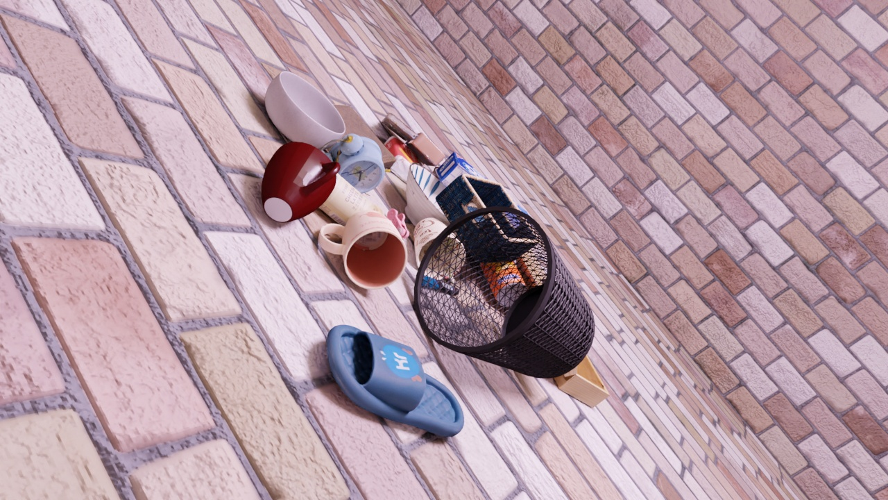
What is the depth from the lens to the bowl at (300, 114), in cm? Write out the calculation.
Edge pixels: (275, 76), (338, 139)
Actual size parallel to the image plane ≈ 13.9 cm
Size in pixels = √((338 − 275)² + (139 − 76)²) = 89 px
Focal length ≈ 640 px
Distance = focal length × actual size ÷ size in pixels = 640 × 13.9 ÷ 89 = 100.0 cm
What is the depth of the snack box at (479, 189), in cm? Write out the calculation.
Edge pixels: (439, 207), (522, 208)
Actual size parallel to the image plane ≈ 16.7 cm
Size in pixels = √((522 − 439)² + (208 − 207)²) = 83 px
Distance = focal length × actual size ÷ size in pixels = 640 × 16.7 ÷ 83 = 128.8 cm
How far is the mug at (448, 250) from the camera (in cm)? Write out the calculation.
Edge pixels: (431, 217), (431, 284)
Actual size parallel to the image plane ≈ 11.5 cm
Size in pixels = 284 − 217 = 67 px
Distance = focal length × actual size ÷ size in pixels = 640 × 11.5 ÷ 67 = 109.9 cm
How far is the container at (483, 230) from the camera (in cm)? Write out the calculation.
Edge pixels: (455, 179), (513, 260)
Actual size parallel to the image plane ≈ 17.9 cm
Size in pixels = √((513 − 455)² + (260 − 179)²) = 100 px
Distance = focal length × actual size ÷ size in pixels = 640 × 17.9 ÷ 100 = 114.6 cm
